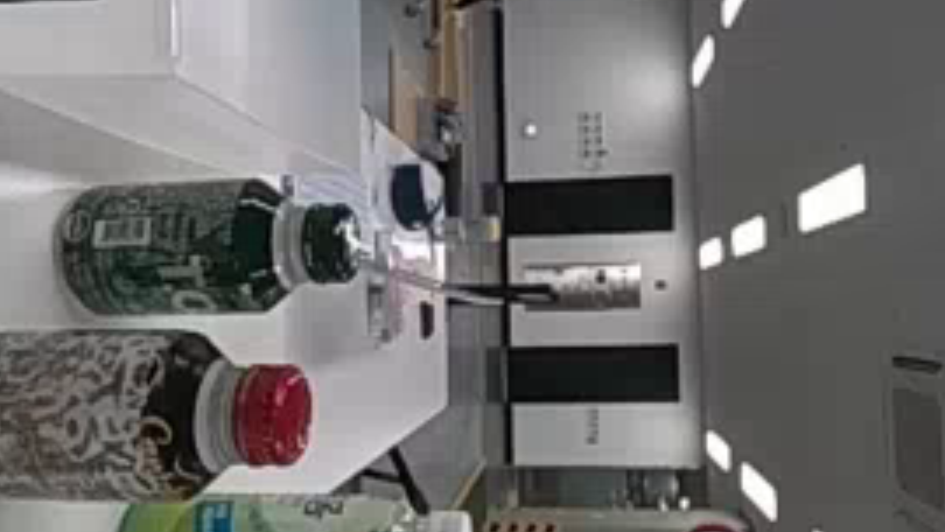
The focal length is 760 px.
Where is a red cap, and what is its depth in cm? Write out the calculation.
Location: (274, 400)
Opposite edges: (273, 369), (273, 463)
Size in the image = 463 - 369 = 94 px
Actual size ≈ 3.5 cm
Depth = focal length × actual size / size in the image = 760 × 3.5 / 94 = 28.3 cm
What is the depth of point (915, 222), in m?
3.560
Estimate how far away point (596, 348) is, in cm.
818.8
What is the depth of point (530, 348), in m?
8.304
